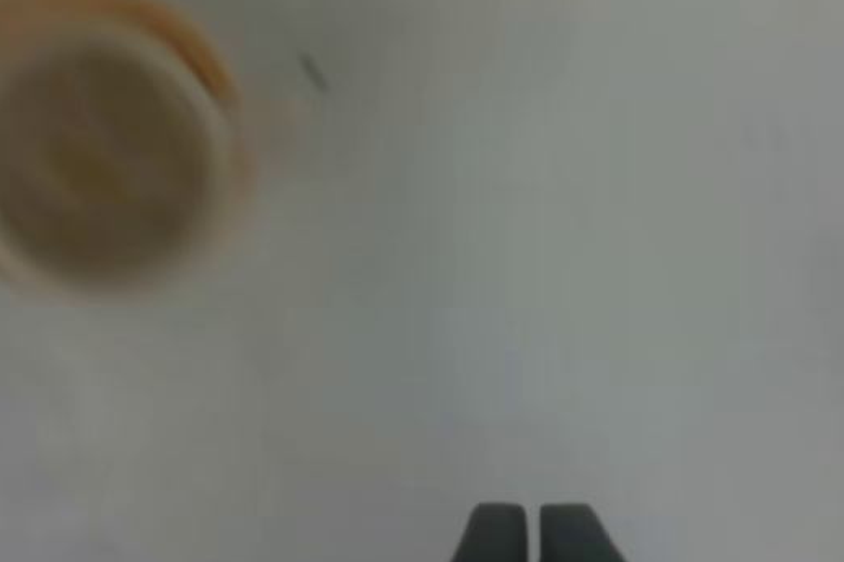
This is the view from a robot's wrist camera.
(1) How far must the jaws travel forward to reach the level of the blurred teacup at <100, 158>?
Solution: 0.134m
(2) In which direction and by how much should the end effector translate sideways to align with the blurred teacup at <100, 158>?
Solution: left 0.103m
